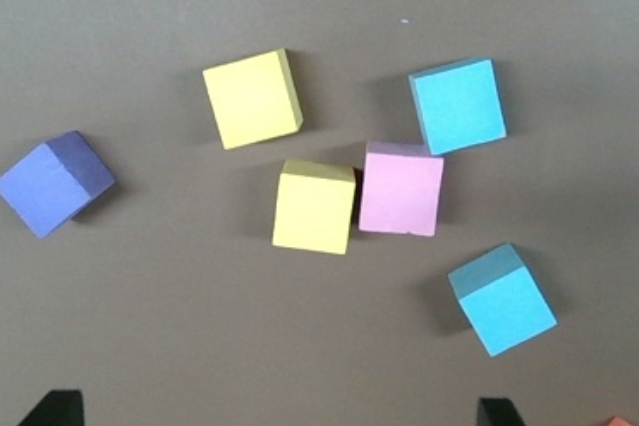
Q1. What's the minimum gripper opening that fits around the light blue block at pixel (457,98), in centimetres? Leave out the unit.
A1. 6.3

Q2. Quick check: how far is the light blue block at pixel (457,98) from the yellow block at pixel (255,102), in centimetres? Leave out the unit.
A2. 15.5

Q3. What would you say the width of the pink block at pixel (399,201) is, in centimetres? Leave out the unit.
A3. 5.9

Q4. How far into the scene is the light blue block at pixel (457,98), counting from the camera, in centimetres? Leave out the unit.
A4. 50.6

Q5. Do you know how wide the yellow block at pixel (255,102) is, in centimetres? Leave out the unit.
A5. 6.4

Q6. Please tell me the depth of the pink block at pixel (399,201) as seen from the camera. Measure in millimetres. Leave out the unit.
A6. 526

